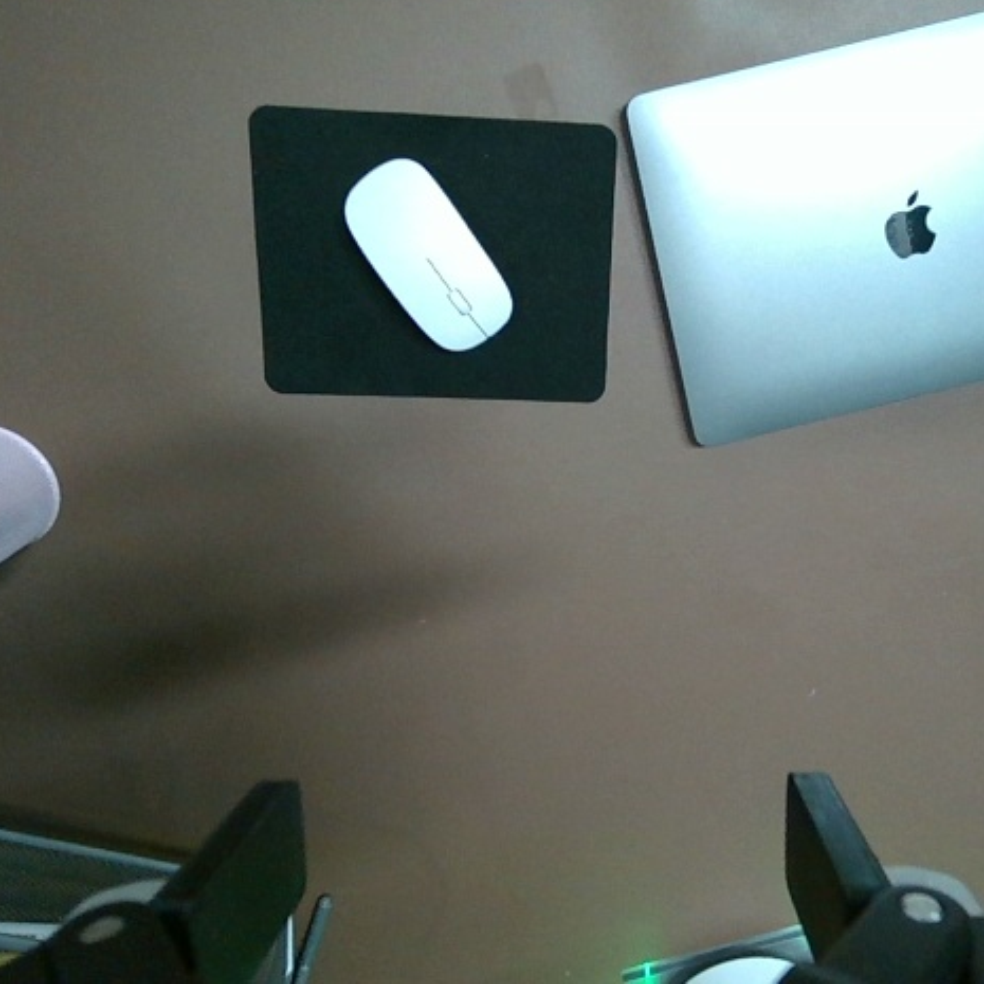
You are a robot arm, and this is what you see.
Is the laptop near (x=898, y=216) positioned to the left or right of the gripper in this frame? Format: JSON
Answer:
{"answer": "right"}
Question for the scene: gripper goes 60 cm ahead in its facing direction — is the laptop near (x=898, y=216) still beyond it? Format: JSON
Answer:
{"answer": false}
